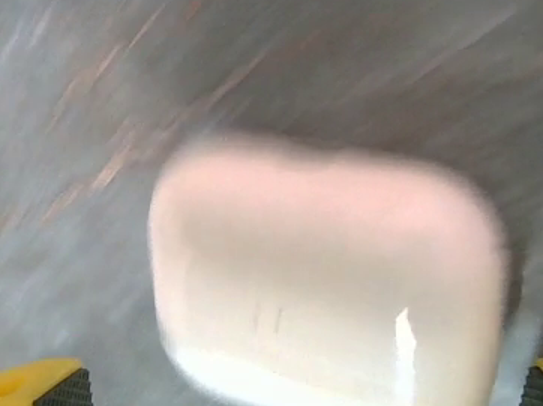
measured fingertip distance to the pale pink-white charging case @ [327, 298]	15 mm
